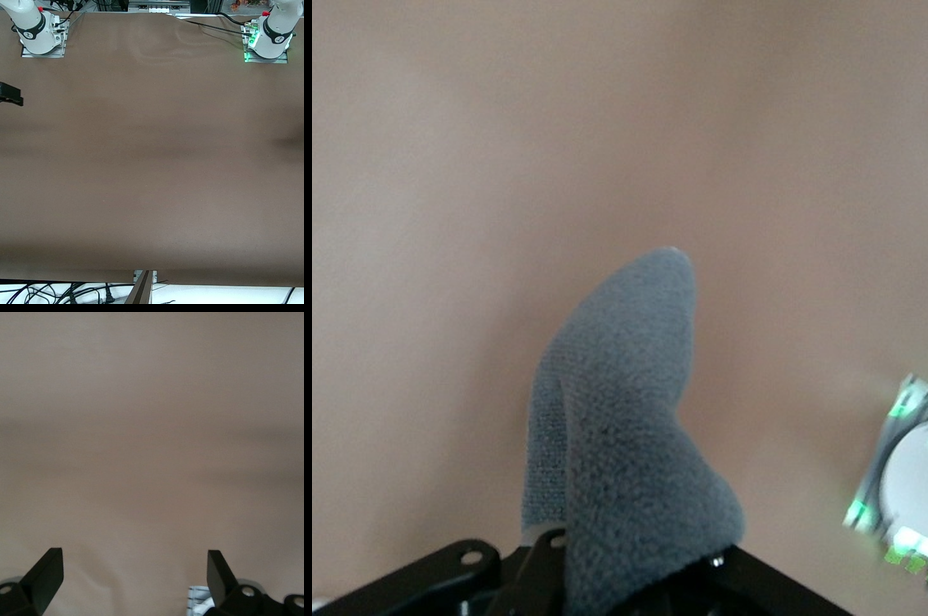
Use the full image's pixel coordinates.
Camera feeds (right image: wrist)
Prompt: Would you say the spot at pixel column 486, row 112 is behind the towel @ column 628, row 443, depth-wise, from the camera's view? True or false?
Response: True.

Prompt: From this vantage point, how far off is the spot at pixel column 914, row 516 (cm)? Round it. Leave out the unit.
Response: 55

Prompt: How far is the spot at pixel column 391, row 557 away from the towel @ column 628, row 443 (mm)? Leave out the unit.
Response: 369

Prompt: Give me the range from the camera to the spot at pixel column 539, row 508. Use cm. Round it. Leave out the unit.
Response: 15

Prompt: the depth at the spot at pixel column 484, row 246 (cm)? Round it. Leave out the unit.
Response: 43

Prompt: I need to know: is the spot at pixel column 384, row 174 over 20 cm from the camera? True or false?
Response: True.

